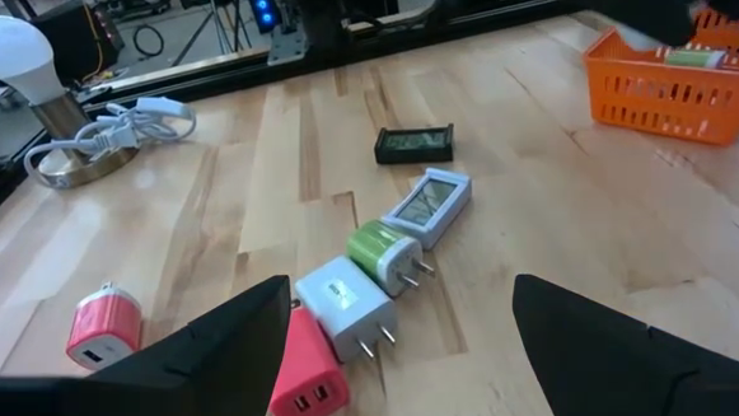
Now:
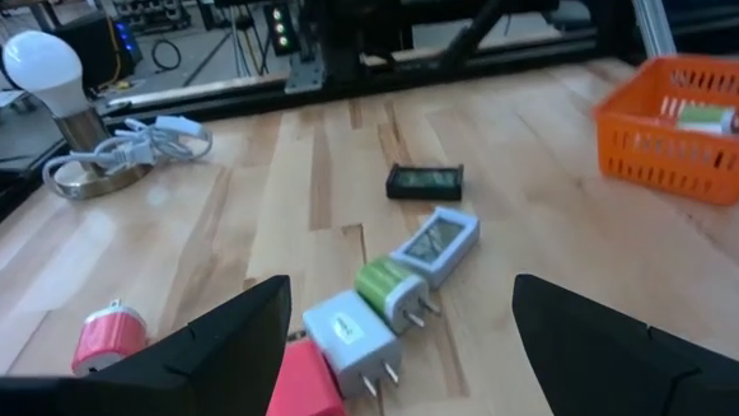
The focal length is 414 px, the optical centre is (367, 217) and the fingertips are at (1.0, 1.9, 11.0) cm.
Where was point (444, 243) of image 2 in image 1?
[436, 203]
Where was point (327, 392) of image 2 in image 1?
[323, 357]
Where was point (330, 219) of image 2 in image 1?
[319, 189]
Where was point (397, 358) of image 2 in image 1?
[393, 320]
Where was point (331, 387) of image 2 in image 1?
[327, 352]
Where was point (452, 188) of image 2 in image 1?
[442, 148]
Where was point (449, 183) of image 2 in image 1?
[439, 144]
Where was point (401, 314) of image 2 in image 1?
[395, 277]
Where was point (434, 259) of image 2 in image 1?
[426, 220]
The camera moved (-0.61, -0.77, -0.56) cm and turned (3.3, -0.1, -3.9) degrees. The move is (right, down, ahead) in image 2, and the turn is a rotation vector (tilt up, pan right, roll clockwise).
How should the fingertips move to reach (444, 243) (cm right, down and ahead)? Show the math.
Match in image 1: (436, 203)
Lens distortion: small
Without the rotation = (436, 203) rotated by (-3.3, 0.1, 3.9) degrees = (437, 232)
Shift in y = 232 - 243 = -11 px
Pixels from centre = 232 - 217 = 15 px
Depth = (focal length * move down - pixels from centre * move ahead) / shift = (414 * (-0.77) - 15 * (-0.56)) / (-11) = (-318.78 - (-8.4)) / (-11) = -310.38 / (-11) = 28.2 cm
Right of the camera = (x - centre x) * depth / focal length = (444 - 367) * 28.2 / 414 = 5.2 cm
Down from the camera = (y - centre y) * depth / focal length = (243 - 217) * 28.2 / 414 = 1.8 cm
Offset = (right, down, depth) - fingertips = (5.2, 1.8, 28.2) - (1.0, 1.9, 11.0) = (4.2, -0.1, 17.2) cm
Between the fingers? no
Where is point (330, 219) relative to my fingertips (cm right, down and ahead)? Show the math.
Match in image 1: (319, 189)
Lens distortion: small
Without the rotation = (319, 189) rotated by (-3.3, 0.1, 3.9) degrees = (321, 210)
Shift in x = 321 - 330 = -9 px, too small to triangulate
Depth by eye ~ 33.8 cm
Right of the camera = (x - centre x) * depth / focal length = (330 - 367) * 33.8 / 414 = -3.0 cm
Down from the camera = (y - centre y) * depth / focal length = (219 - 217) * 33.8 / 414 = 0.2 cm
Offset = (right, down, depth) - fingertips = (-3.0, 0.2, 33.8) - (1.0, 1.9, 11.0) = (-4.0, -1.7, 22.8) cm
Between the fingers? no
